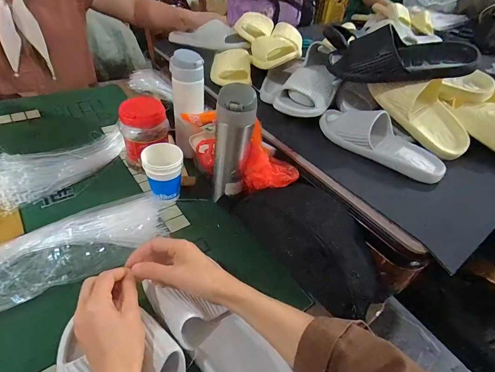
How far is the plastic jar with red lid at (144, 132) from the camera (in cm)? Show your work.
Edges: (141, 95), (141, 168)
Physical size parallel to the image plane ≈ 14.9 cm
Size in the image = 168 - 95 = 73 px
Focal length ≈ 290 px
Depth = focal length * physical size / size in the image = 290 * 14.9 / 73 = 59.2 cm
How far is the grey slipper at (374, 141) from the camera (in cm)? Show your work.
Edges: (322, 114), (446, 169)
Physical size parallel to the image plane ≈ 26.8 cm
Size in the image = sqrt((446 - 322)^2 + (169 - 114)^2) = 136 px
Depth = focal length * physical size / size in the image = 290 * 26.8 / 136 = 57.1 cm
